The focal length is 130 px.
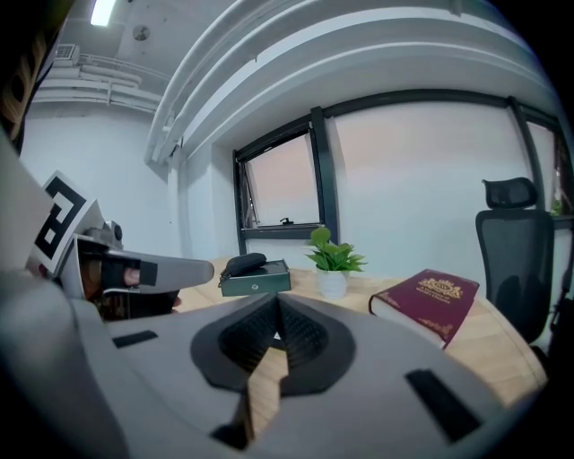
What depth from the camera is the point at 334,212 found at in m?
0.812

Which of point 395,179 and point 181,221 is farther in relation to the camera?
point 181,221

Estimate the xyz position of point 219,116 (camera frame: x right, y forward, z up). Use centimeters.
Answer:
(-56.5, 93.7, 101.2)

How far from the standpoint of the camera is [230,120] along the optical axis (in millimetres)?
909

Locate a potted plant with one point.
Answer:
(334, 258)

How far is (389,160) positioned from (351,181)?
285mm

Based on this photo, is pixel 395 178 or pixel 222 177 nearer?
pixel 395 178

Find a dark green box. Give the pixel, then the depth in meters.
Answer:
(255, 280), 0.429 meters

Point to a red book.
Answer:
(430, 297)

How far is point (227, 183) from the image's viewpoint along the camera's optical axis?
4.061 feet

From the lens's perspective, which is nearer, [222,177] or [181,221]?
[222,177]

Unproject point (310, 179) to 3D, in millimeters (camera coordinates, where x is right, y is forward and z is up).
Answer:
(220, 1012, 388)

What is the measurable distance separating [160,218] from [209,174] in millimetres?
1044

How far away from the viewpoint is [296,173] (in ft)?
3.517

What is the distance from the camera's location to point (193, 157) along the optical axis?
1.341 m

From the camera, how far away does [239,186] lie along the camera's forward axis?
4.286ft

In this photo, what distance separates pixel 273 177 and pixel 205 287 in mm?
1033

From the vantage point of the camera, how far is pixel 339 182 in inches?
33.41

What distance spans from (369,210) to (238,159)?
126.2 centimetres

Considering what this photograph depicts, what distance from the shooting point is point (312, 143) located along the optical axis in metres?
0.844
